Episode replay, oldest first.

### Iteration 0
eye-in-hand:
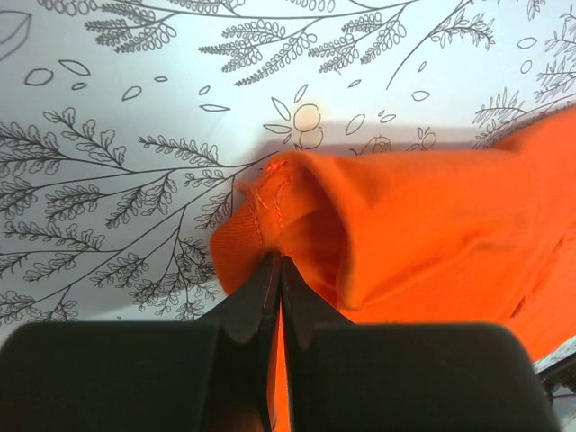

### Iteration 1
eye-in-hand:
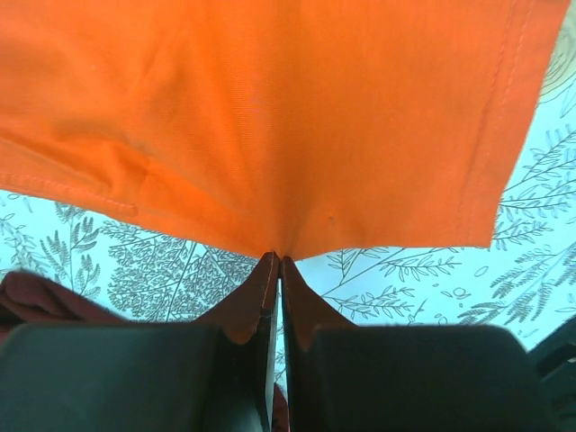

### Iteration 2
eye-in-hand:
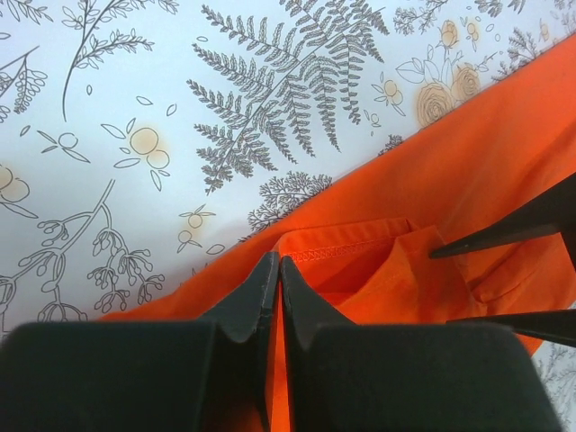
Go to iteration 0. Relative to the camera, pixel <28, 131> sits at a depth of 9 cm.
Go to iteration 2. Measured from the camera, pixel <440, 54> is 25 cm away.
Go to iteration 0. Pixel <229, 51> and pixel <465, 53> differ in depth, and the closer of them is pixel <229, 51>.
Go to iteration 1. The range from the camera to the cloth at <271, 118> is 15 cm.
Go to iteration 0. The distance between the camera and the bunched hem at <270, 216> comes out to 13 cm.
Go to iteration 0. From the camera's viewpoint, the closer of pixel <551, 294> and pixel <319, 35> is pixel <319, 35>.
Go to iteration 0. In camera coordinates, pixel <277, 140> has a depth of 12 cm.
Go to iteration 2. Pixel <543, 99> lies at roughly 30 cm from the camera.
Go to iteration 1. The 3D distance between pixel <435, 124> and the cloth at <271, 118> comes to 7 cm.
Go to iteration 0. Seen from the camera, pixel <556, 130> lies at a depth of 18 cm.
